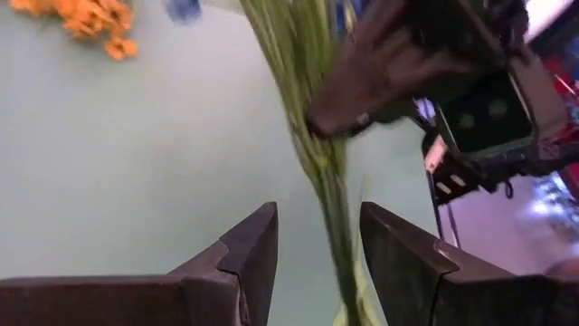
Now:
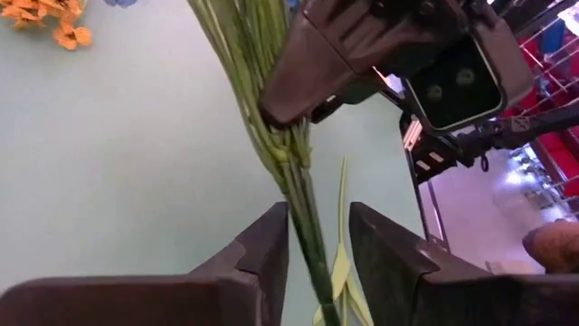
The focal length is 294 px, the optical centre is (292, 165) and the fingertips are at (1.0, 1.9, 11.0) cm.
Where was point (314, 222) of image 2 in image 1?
[344, 227]
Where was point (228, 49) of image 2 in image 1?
[283, 68]
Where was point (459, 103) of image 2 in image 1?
[489, 132]
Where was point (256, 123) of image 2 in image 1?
[301, 132]
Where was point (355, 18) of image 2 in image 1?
[398, 45]
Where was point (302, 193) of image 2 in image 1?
[336, 200]
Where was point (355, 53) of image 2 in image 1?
[396, 77]
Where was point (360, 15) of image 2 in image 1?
[402, 43]
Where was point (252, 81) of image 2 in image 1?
[302, 95]
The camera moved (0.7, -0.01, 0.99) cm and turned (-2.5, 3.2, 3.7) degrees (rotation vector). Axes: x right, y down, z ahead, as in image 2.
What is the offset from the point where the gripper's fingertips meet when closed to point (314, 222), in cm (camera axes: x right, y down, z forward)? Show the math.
Same point in image 1: (344, 227)
Lens distortion: small
Without the rotation = (344, 227) rotated by (2.5, -3.2, -3.7) degrees = (330, 210)
Parallax in x = 330 - 314 = 16 px
Pixels from centre = 330 - 292 = 38 px
Depth = (focal length * move right - pixels from centre * move ahead) / parallax = (294 * 0.7 - 38 * 0.99) / 16 = (205.8 - 37.62) / 16 = 168.18 / 16 = 10.5 cm
Right of the camera = (x - centre x) * depth / focal length = (314 - 292) * 10.5 / 294 = 0.8 cm
Down from the camera = (y - centre y) * depth / focal length = (222 - 165) * 10.5 / 294 = 2.0 cm
Offset = (right, down, depth) - fingertips = (0.8, 2.0, 10.5) - (1.0, 1.9, 11.0) = (-0.2, 0.1, -0.5) cm
If I closed now, would that point be between the fingertips? yes
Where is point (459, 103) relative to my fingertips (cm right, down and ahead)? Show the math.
Same point in image 1: (489, 132)
Lens distortion: small
Without the rotation = (489, 132) rotated by (2.5, -3.2, -3.7) degrees = (464, 109)
Parallax in y = 109 - 103 = 6 px, too small to triangulate
Depth ~ 15.9 cm
Right of the camera = (x - centre x) * depth / focal length = (459 - 292) * 15.9 / 294 = 9.0 cm
Down from the camera = (y - centre y) * depth / focal length = (103 - 165) * 15.9 / 294 = -3.4 cm
Offset = (right, down, depth) - fingertips = (9.0, -3.4, 15.9) - (1.0, 1.9, 11.0) = (8.0, -5.3, 4.9) cm
If I closed now, would that point be between the fingertips? no
